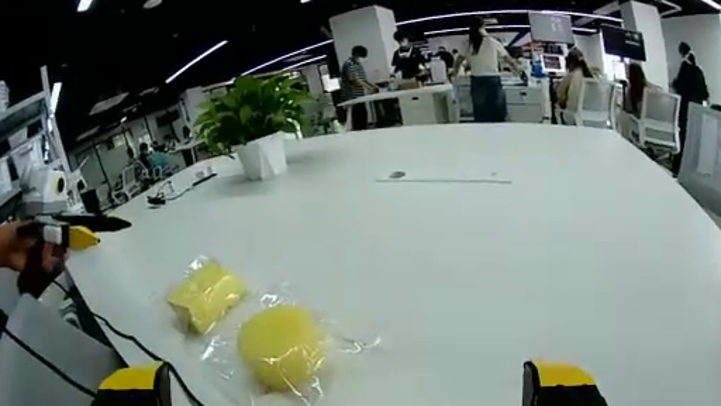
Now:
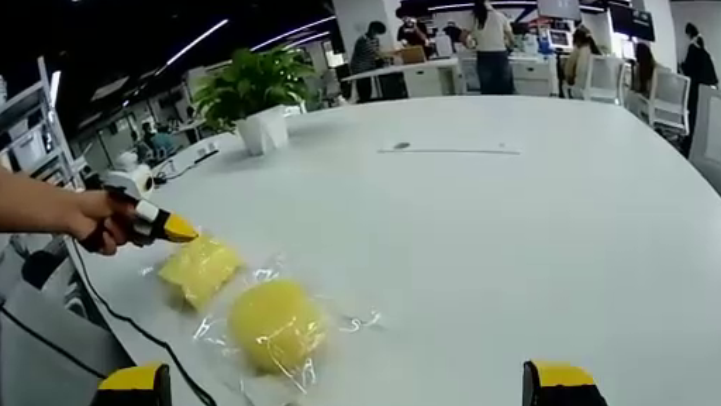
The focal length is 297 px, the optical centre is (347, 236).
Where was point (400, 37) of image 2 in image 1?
[395, 62]
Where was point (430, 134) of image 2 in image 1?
[425, 163]
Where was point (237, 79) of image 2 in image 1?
[238, 105]
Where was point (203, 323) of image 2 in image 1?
[210, 345]
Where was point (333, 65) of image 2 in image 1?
[328, 89]
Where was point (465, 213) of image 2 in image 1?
[459, 241]
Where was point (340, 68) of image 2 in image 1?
[336, 92]
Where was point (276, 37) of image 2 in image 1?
[274, 59]
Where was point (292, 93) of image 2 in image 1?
[291, 120]
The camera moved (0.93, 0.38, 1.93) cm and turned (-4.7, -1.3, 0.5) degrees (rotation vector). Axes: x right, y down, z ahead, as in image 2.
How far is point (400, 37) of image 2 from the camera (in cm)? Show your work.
Same point in image 1: (395, 62)
Lens distortion: too large to triangulate
Depth by eye ≈ 349.4 cm
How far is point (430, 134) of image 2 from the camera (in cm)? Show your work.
Same point in image 1: (425, 163)
Lens distortion: small
Corrected for the turn = (425, 163) rotated by (4.7, 1.3, -0.5) degrees = (433, 135)
Parallax in x = 433 - 430 = 3 px, too small to triangulate
Depth by eye ≈ 63.5 cm
